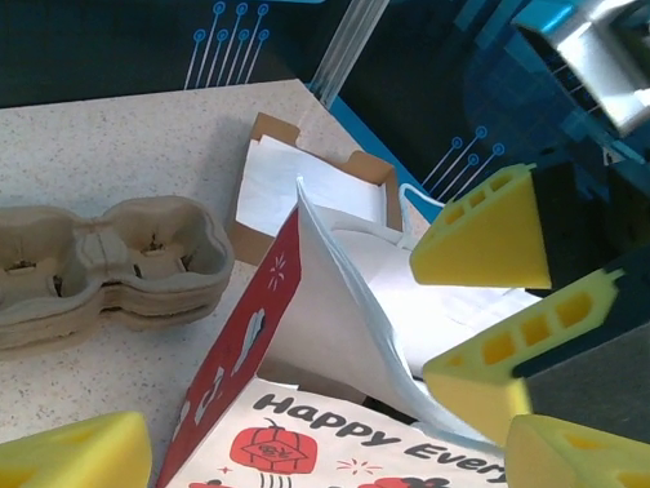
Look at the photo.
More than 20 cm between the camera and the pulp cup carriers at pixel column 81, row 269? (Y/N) Y
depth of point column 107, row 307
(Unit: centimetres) 39.8 cm
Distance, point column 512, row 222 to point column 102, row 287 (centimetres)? 30.0 cm
